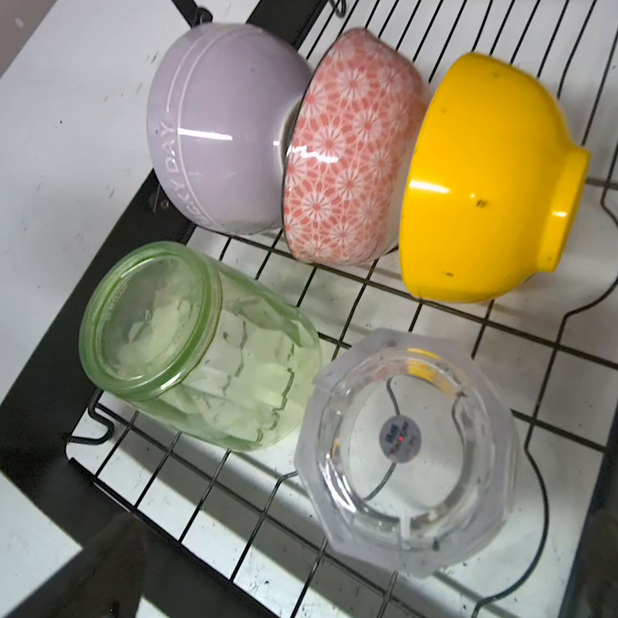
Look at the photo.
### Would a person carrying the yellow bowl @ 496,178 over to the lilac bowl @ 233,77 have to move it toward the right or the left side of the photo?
Left

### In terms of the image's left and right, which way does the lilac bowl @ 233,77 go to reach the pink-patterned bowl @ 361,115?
Right

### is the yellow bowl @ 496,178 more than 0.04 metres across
Yes

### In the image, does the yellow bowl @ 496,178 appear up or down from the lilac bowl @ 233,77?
Down

